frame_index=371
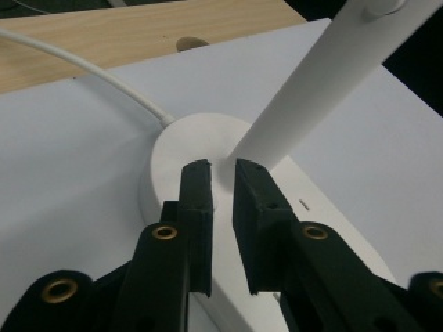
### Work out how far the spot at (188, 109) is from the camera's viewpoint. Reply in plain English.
The spot at (188, 109) is at a depth of 0.24 metres.

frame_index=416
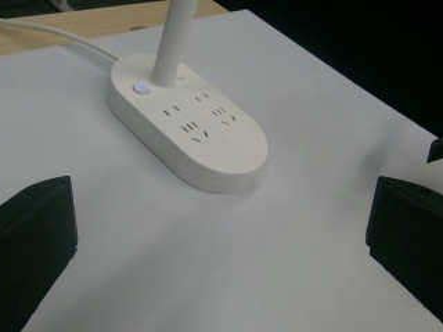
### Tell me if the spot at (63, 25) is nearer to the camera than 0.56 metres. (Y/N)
Y

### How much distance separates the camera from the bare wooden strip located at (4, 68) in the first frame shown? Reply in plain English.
The depth of the bare wooden strip located at (4, 68) in the first frame shown is 0.21 metres.

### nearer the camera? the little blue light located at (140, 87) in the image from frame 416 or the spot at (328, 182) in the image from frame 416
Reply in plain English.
The little blue light located at (140, 87) in the image from frame 416 and the spot at (328, 182) in the image from frame 416 differ in depth, and the closer of them is the little blue light located at (140, 87) in the image from frame 416.

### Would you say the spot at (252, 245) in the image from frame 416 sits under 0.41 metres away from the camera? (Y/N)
Y

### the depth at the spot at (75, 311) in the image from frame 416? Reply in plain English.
In camera coordinates, the spot at (75, 311) in the image from frame 416 has a depth of 0.17 metres.

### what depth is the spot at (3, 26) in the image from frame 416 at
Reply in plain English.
The camera sees the spot at (3, 26) in the image from frame 416 at a depth of 0.34 metres.

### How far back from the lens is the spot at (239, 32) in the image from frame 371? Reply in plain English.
The camera sees the spot at (239, 32) in the image from frame 371 at a depth of 0.37 metres.

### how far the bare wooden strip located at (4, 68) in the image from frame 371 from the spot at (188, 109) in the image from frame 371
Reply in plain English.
distance from the bare wooden strip located at (4, 68) in the image from frame 371 to the spot at (188, 109) in the image from frame 371 is roughly 0.14 metres

